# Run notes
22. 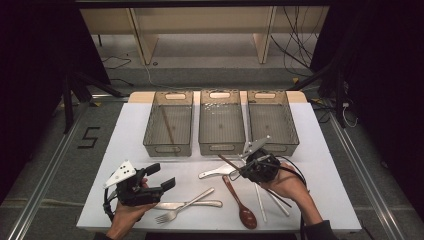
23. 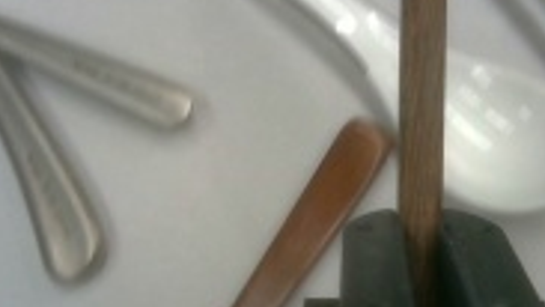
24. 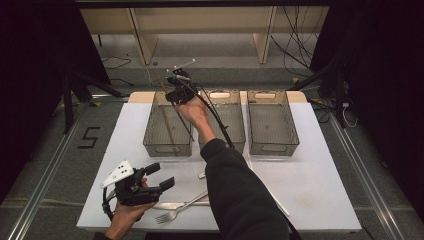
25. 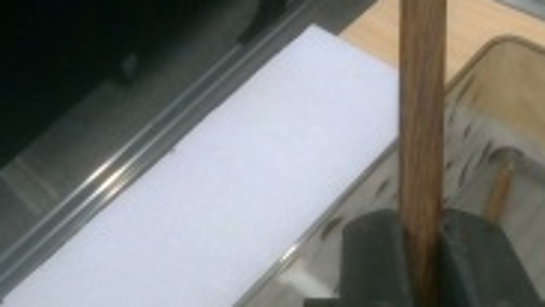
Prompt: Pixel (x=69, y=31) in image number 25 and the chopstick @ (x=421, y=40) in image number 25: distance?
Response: 127.4cm

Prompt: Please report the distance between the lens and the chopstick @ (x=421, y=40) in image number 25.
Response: 9.5cm

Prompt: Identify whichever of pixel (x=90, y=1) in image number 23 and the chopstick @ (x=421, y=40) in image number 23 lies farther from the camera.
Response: pixel (x=90, y=1) in image number 23

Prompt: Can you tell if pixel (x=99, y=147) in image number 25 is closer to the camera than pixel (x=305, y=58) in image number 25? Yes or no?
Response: no

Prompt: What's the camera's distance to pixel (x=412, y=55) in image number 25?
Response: 9.6cm

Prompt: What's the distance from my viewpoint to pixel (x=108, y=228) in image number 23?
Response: 19.5cm

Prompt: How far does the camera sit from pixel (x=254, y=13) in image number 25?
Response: 167.7cm

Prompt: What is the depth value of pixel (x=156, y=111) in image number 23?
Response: 19.8cm

